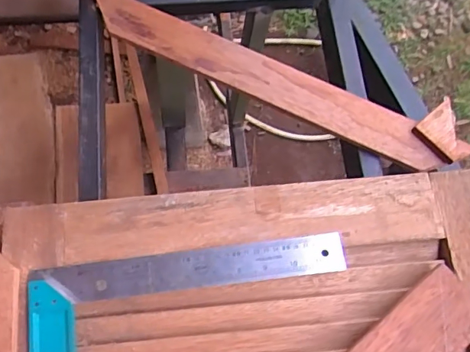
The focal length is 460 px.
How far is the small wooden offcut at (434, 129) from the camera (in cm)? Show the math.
Opposite edges: (416, 123), (453, 161)
True size ≈ 6.8 cm
Size in pixels = √((453 - 416)² + (161 - 123)²) = 53 px
Distance from the camera = focal length × true size / size in pixels = 460 × 6.8 / 53 = 59.0 cm
